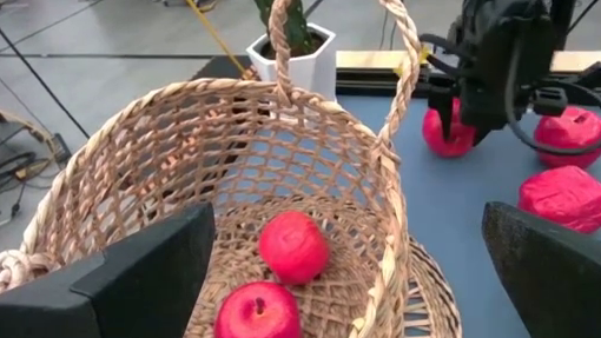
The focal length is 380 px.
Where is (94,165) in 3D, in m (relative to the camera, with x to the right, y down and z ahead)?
(-0.167, -0.003, 0.316)

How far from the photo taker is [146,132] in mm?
360

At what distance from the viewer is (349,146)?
0.350m

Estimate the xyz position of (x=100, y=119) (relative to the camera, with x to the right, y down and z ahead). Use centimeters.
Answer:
(-137.0, -34.3, 265.9)

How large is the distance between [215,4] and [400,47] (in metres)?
2.378

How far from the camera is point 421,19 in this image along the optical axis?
2981 mm

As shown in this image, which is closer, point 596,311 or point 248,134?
point 596,311

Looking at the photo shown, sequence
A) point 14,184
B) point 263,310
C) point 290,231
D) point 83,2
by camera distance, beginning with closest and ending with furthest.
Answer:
1. point 263,310
2. point 290,231
3. point 14,184
4. point 83,2

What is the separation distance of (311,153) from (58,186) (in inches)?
9.65

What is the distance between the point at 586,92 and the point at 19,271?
0.653 metres

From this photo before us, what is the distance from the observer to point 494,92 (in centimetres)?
34.8

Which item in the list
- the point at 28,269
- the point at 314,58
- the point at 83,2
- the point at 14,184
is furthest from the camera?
the point at 83,2

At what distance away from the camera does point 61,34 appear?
4255mm

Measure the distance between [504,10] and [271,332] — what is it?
32.0cm

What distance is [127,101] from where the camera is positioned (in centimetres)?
277.9

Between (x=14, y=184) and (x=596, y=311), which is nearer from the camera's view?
(x=596, y=311)

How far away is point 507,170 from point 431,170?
0.098 m

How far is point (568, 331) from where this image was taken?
7.6 centimetres

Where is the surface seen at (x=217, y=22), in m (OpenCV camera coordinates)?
(-0.797, -1.412, 3.662)

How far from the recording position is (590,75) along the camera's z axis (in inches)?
21.92

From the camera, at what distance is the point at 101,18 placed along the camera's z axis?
4.440m

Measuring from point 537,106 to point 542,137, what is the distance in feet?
0.354

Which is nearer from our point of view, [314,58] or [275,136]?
[275,136]
